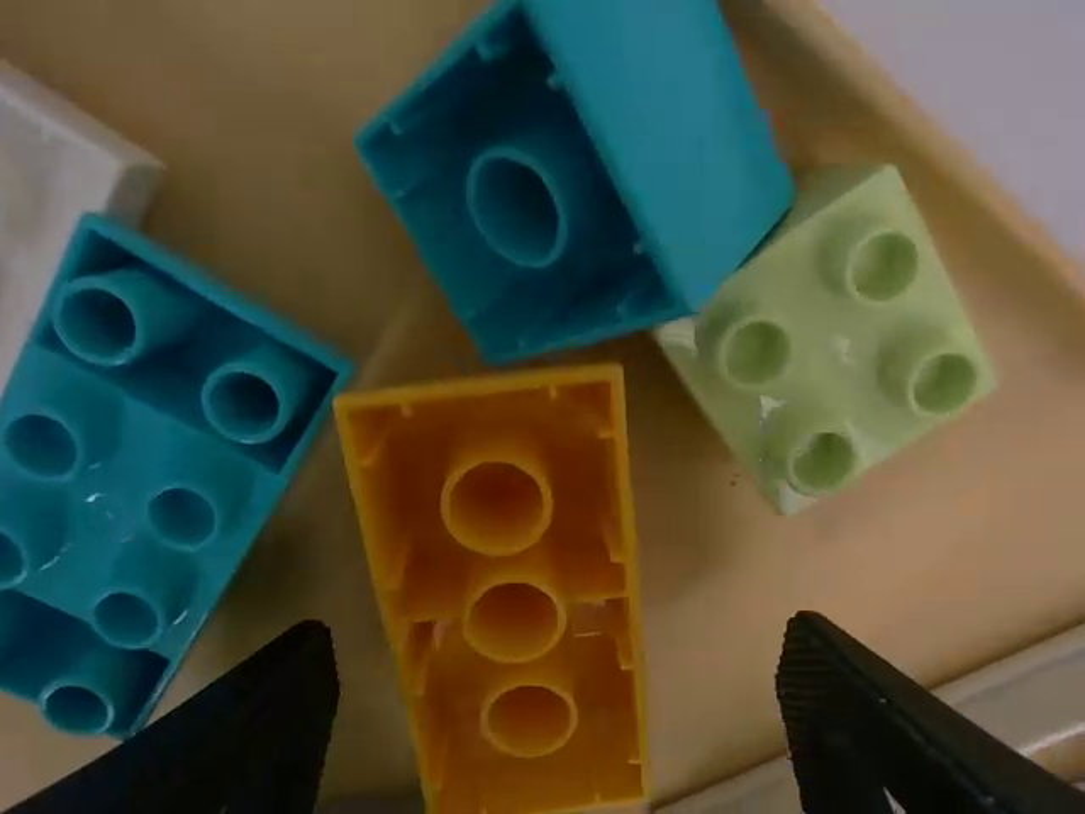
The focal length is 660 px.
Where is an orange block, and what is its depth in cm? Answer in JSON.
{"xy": [594, 745], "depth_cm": 9.4}
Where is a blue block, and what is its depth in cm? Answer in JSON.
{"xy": [678, 136], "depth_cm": 6.4}
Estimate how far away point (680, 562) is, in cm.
10.8
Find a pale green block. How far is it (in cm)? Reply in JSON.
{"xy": [846, 346], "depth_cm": 7.5}
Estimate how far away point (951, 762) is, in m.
0.06
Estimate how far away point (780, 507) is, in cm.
8.3
